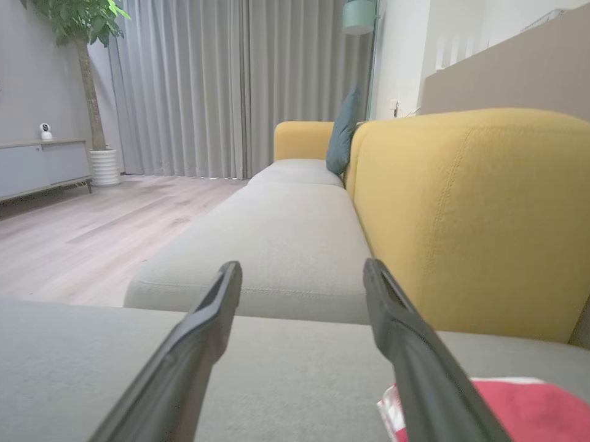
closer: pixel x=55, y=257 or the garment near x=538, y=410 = garment near x=538, y=410
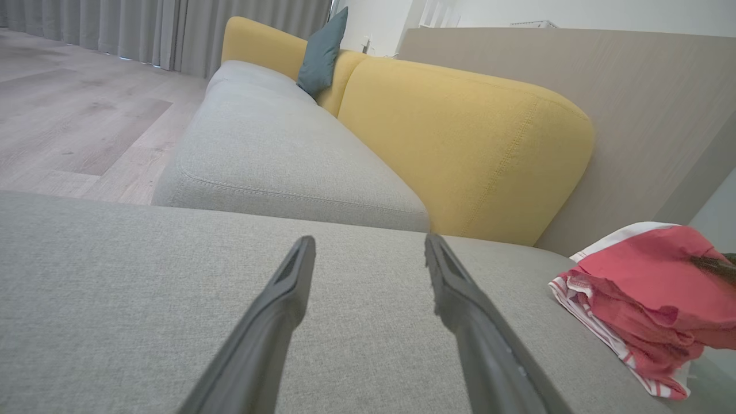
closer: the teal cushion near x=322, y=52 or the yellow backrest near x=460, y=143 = yellow backrest
